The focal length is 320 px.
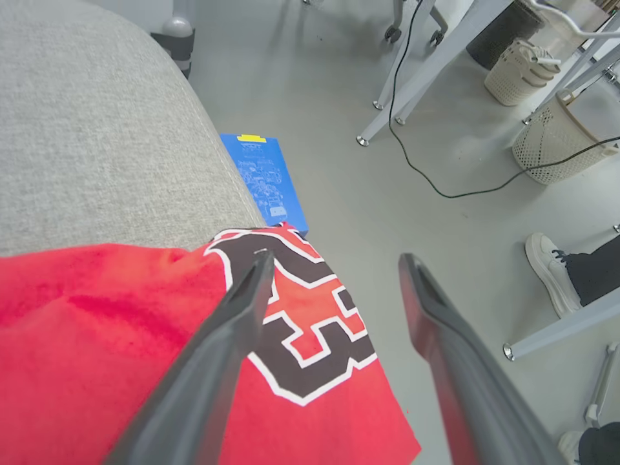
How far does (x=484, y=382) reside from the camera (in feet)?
0.204

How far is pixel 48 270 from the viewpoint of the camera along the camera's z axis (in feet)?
0.470

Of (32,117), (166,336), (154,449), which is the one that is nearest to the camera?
(154,449)

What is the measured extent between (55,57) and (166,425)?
27.7 cm

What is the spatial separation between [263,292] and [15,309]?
4.58 inches

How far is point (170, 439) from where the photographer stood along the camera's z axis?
56 millimetres

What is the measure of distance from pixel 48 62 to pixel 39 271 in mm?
165

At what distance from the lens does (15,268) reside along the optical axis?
0.453ft

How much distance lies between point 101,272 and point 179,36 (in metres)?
0.460

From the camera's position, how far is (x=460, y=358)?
68mm

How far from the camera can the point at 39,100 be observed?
195mm

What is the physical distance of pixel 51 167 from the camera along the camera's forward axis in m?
0.171

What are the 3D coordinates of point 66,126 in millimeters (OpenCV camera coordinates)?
(-146, -63, 191)

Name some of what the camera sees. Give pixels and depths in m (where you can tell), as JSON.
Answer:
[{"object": "blue board", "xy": [263, 174]}, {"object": "white basket", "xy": [546, 144]}, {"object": "red jersey", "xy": [72, 336]}, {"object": "grey padded table", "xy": [41, 130], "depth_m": 0.183}]

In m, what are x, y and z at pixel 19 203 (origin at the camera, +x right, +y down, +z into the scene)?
(-0.142, -0.014, 0.155)

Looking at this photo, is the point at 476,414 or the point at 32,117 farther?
the point at 32,117

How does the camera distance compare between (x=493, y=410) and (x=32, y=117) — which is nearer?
(x=493, y=410)

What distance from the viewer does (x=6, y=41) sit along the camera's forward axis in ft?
0.688
